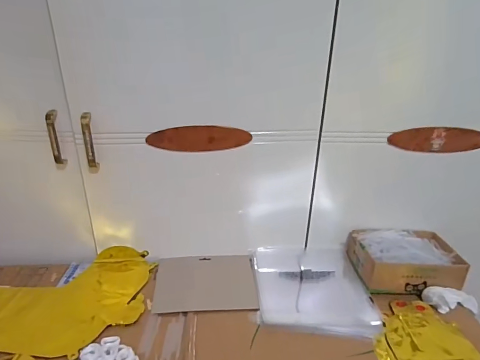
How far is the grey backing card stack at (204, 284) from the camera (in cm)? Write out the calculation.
Edge pixels: (154, 290), (256, 285)
True span ≈ 20.5 cm
Span in the image = √((256 - 154)² + (290 - 285)²) = 102 px
Focal length ≈ 350 px
Distance = focal length × true span / span in the image = 350 × 20.5 / 102 = 70.3 cm
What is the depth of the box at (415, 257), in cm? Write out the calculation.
Edge pixels: (348, 259), (468, 263)
True span ≈ 23.9 cm
Span in the image = √((468 - 348)² + (263 - 259)²) = 120 px
Distance = focal length × true span / span in the image = 350 × 23.9 / 120 = 69.7 cm
